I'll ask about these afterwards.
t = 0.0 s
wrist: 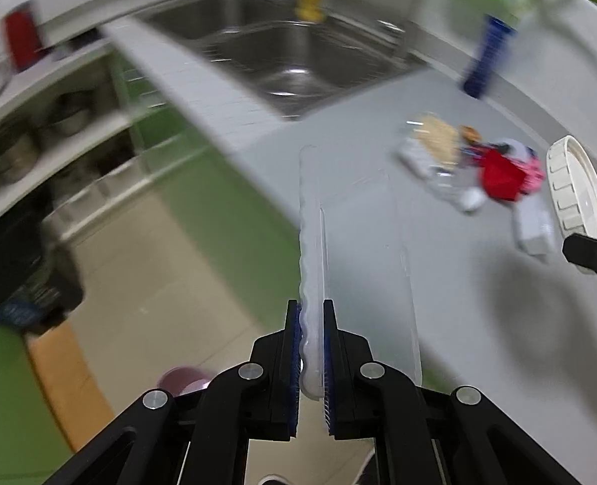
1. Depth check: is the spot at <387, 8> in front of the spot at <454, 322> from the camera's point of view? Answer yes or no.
no
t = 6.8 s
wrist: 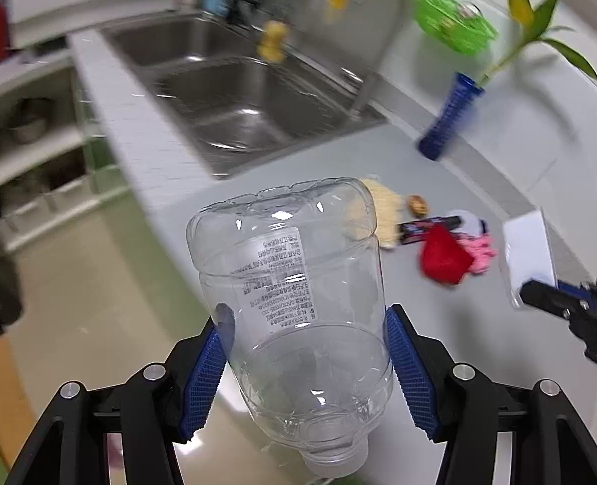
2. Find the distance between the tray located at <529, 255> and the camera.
17.7 cm
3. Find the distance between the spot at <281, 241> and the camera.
9.1 cm
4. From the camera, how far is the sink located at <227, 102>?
66.4 cm
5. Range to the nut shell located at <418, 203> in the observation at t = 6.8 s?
42.7 cm
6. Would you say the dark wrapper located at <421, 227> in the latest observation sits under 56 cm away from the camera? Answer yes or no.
yes
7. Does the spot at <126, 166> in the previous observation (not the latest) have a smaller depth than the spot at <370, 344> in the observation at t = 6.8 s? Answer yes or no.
no
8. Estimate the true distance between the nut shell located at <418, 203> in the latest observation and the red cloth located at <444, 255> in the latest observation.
11.2 cm
